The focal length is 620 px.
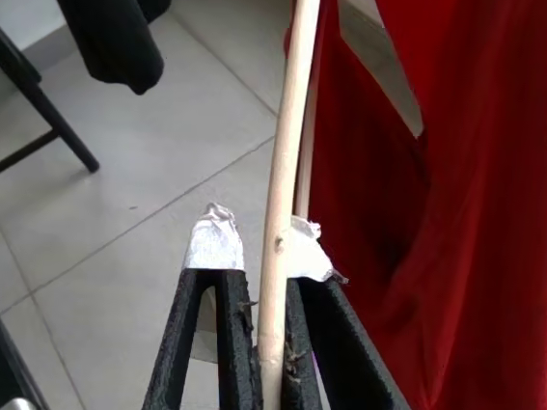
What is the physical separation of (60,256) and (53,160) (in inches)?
10.61

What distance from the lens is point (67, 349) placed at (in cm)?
109.2

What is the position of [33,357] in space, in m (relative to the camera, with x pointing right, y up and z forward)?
(-0.444, -0.280, 1.101)

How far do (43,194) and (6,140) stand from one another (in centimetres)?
23.1

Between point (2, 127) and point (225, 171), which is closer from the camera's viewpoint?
point (225, 171)

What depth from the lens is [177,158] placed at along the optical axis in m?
1.308

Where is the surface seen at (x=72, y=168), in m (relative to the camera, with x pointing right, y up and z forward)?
(-0.445, 0.082, 1.357)

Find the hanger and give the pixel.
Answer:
(287, 126)

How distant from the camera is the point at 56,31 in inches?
62.19

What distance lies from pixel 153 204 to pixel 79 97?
41.9 centimetres

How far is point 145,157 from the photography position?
4.355ft

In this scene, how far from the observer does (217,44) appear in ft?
4.883

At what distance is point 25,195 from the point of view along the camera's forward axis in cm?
134.0

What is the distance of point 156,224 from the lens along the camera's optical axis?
1.218m

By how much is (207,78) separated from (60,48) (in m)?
0.449

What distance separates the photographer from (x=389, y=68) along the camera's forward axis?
1.345m
